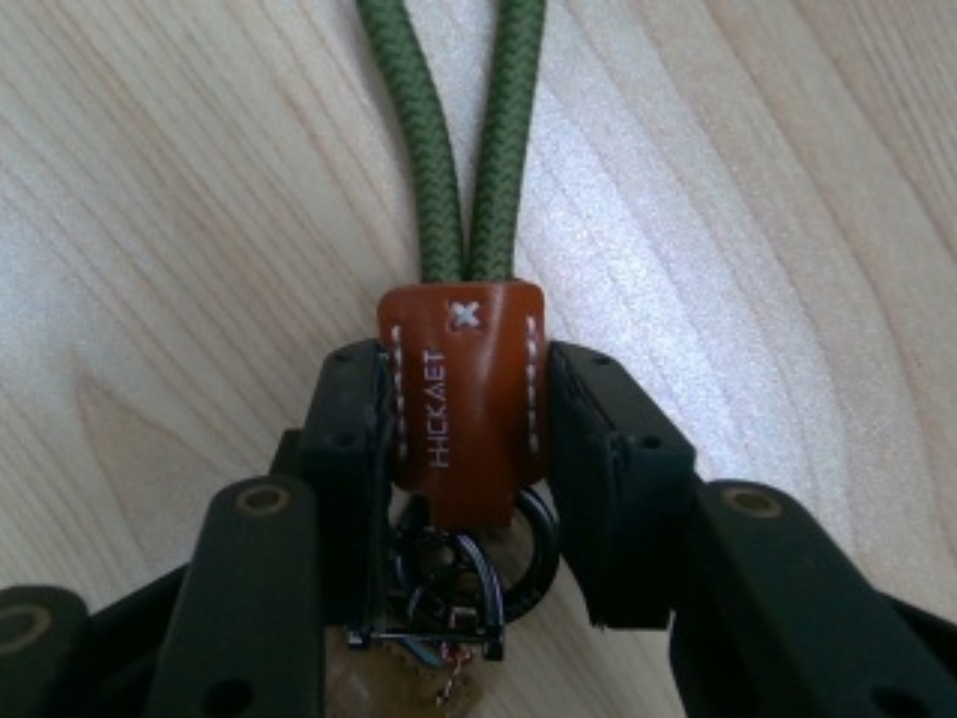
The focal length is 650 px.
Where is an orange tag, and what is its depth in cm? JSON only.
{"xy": [462, 330], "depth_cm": 8.3}
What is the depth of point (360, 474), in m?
0.072
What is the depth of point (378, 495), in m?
0.079
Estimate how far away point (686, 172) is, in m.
0.106
